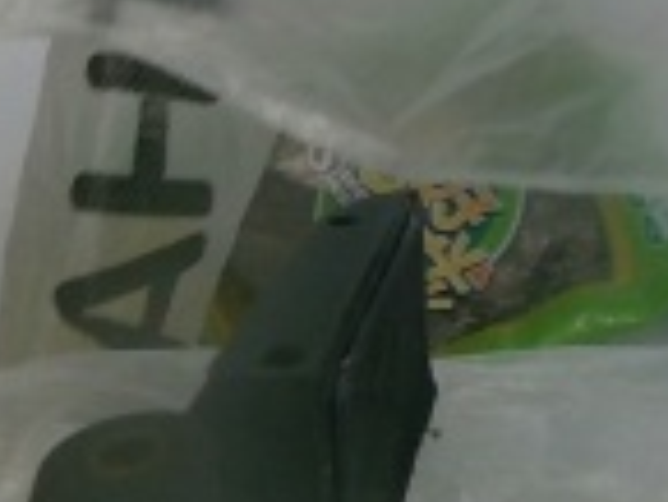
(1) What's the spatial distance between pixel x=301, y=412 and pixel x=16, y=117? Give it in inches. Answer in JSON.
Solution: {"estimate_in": 10.8}
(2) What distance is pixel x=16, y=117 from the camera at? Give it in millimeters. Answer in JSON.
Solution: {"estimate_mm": 327}
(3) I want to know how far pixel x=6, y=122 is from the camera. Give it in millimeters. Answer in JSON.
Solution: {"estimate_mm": 326}
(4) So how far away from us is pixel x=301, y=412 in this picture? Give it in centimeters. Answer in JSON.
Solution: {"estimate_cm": 7.2}
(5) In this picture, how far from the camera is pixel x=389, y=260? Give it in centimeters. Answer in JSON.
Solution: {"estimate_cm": 8.8}
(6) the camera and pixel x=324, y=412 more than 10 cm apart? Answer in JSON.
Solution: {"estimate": false}
